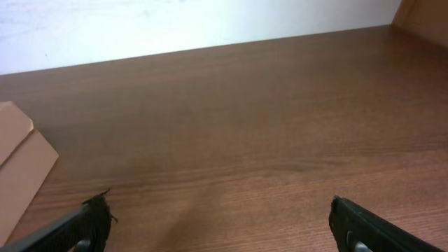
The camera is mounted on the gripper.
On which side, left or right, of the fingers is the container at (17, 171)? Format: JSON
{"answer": "left"}

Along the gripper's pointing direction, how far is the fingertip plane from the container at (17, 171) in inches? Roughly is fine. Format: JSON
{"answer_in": 6}

